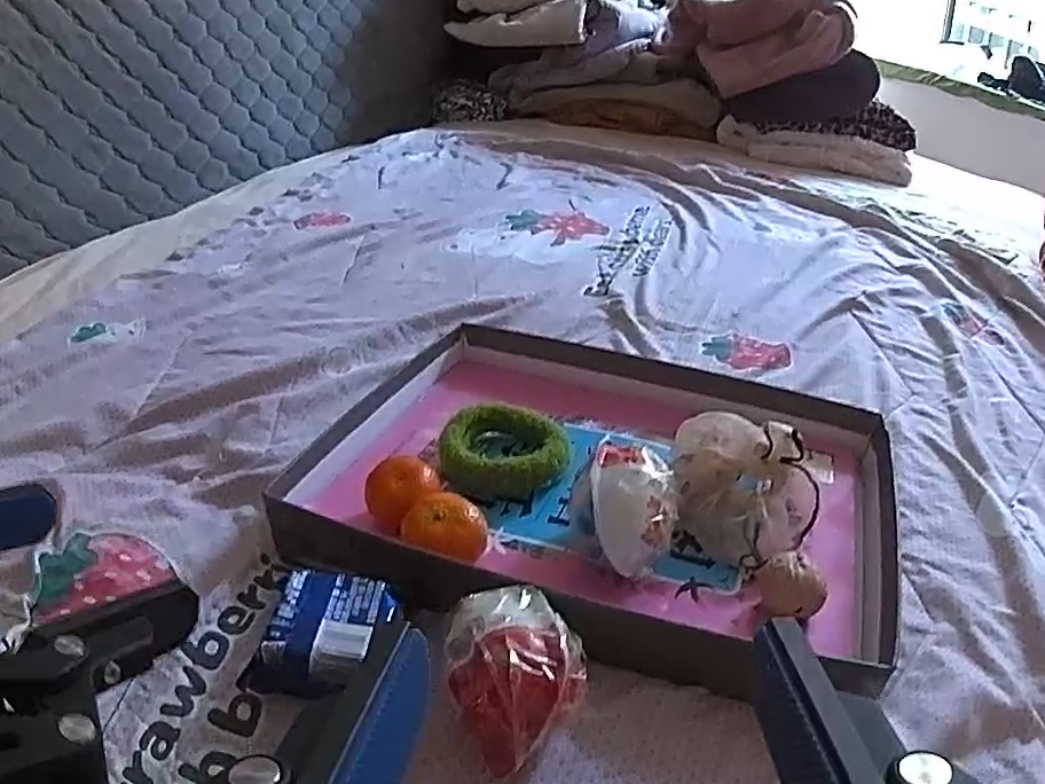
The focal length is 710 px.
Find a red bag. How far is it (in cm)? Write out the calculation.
Position in the image: (517, 673)
Edge pixels: (455, 702), (579, 640)
Size in the image = √((579 − 455)² + (702 − 640)²) = 139 px
True size ≈ 4.9 cm
Distance from the camera = focal length × true size / size in the image = 710 × 4.9 / 139 = 25.0 cm
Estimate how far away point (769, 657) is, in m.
0.107
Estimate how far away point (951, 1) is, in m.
2.528
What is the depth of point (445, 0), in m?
1.280
